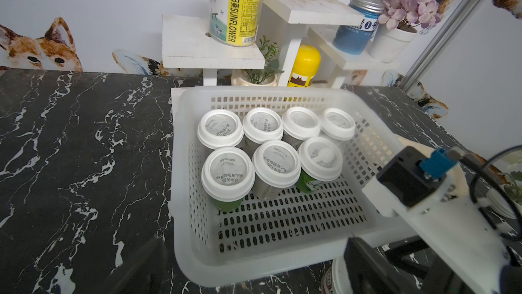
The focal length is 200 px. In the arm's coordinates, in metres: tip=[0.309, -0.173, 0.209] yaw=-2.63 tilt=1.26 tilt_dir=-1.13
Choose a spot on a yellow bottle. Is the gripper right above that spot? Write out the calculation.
Yellow bottle: at (307, 62)
Spot straight below the gripper: (234, 288)
Error right in the image ≈ 0.123 m
Error up in the image ≈ 0.369 m
Image right, in the arm's axes = (cos(yaw), sin(yaw)) = (cos(-2.63), sin(-2.63)) = (-0.872, -0.490)
Image up, in the arm's axes = (-sin(yaw), cos(yaw)) = (0.490, -0.872)
Move = error right * image right + error up * image up = 0.123 * (-0.872, -0.490) + 0.369 * (0.490, -0.872) = (0.074, -0.382) m
New position = tip + move = (0.309, -0.173) + (0.074, -0.382) = (0.383, -0.555) m
Length of the move = sqrt(0.074^2 + (-0.382)^2) = 0.389 m
Lined up (within 0.02 m)? 0.389 >= 0.02, so no
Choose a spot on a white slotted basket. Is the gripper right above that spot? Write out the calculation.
White slotted basket: at (291, 231)
Spot straight below the gripper: (234, 288)
Error right in the image ≈ 0.090 m
Error up in the image ≈ 0.083 m
Image right, in the arm's axes = (cos(yaw), sin(yaw)) = (cos(-2.63), sin(-2.63)) = (-0.872, -0.490)
Image up, in the arm's axes = (-sin(yaw), cos(yaw)) = (0.490, -0.872)
Move = error right * image right + error up * image up = 0.090 * (-0.872, -0.490) + 0.083 * (0.490, -0.872) = (-0.038, -0.116) m
New position = tip + move = (0.309, -0.173) + (-0.038, -0.116) = (0.271, -0.289) m
Length of the move = sqrt((-0.038)^2 + (-0.116)^2) = 0.122 m
Lined up (within 0.02 m)? 0.122 >= 0.02, so no
